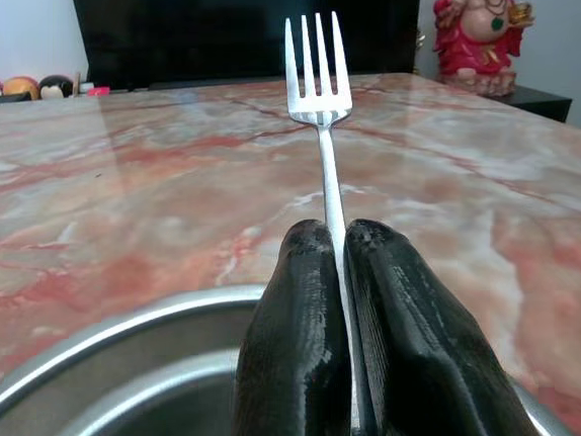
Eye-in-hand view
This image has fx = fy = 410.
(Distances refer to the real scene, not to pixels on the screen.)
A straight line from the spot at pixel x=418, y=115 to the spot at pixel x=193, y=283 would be 42.3 centimetres long.
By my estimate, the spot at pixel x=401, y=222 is 29.7 centimetres from the camera.
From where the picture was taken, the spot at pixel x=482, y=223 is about 29.2 centimetres away.
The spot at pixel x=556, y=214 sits 29.9 centimetres from the camera.
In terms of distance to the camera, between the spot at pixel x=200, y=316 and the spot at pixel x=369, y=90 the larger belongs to the spot at pixel x=369, y=90.
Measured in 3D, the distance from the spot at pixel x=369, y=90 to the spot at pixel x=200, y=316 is 63.6 centimetres.
